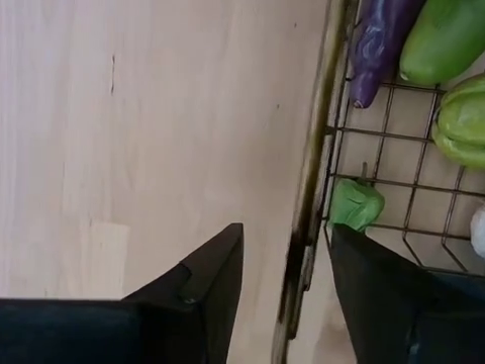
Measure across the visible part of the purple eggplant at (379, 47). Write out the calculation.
Physical span ~ 2.5 cm
Endpoints: (357, 38), (398, 56)
Apparent span = sqrt((398 - 357)**2 + (56 - 38)**2) = 45 px
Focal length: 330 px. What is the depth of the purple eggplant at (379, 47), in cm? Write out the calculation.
Distance from the camera = focal length * physical span / apparent span = 330 * 2.5 / 45 = 18.3 cm
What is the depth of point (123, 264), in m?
0.223
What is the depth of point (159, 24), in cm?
19.2
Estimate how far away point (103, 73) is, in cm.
19.9
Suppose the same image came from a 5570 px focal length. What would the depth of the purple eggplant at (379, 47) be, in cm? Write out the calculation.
Distance from the camera = focal length * physical span / apparent span = 5570 * 2.5 / 45 = 309.4 cm
